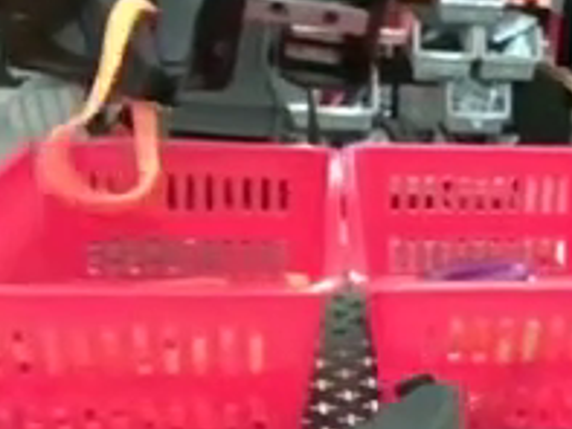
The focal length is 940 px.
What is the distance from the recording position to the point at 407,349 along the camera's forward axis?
0.26 m

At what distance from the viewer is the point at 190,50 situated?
11.38 inches

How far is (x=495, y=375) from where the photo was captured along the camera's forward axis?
0.861 feet

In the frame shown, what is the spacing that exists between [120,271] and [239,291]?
14.9cm

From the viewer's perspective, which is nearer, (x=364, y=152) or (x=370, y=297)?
(x=370, y=297)

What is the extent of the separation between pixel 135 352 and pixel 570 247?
0.20m

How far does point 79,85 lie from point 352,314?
124 millimetres

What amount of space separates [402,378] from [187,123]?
1.174 feet

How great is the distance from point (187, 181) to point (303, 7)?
0.08 meters

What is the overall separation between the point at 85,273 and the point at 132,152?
4.9 centimetres

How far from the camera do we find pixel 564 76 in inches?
86.99

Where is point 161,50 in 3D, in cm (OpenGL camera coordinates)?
(-3.3, 4.6, -28.7)

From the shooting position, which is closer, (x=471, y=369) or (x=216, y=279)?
(x=471, y=369)

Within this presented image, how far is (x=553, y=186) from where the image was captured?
0.39 meters

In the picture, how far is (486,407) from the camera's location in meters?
0.27

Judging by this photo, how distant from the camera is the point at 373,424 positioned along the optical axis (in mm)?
91

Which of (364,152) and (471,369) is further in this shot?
(364,152)

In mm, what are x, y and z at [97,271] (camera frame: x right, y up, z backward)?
(-68, -22, -383)

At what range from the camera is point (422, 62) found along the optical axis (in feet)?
7.07

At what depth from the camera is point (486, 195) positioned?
0.39m

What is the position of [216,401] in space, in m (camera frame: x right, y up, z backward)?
(-0.017, -0.051, -0.264)
